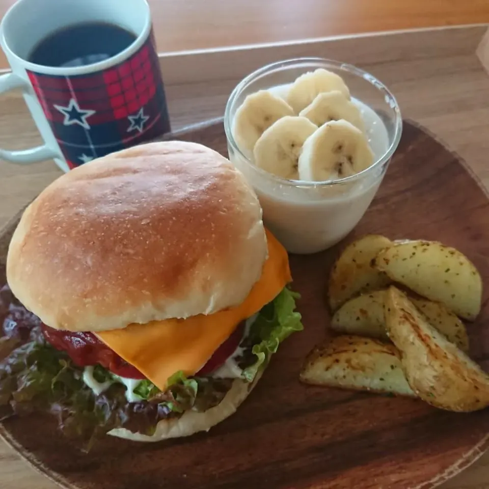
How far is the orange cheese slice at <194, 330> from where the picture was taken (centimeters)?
About 32.4 centimeters.
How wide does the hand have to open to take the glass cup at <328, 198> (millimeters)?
About 73 millimeters.
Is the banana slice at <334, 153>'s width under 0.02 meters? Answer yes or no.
No.
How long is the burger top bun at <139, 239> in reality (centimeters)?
About 9.8 centimeters.
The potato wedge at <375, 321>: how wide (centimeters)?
About 2.1 centimeters.
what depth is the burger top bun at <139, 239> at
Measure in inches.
About 12.1 inches.
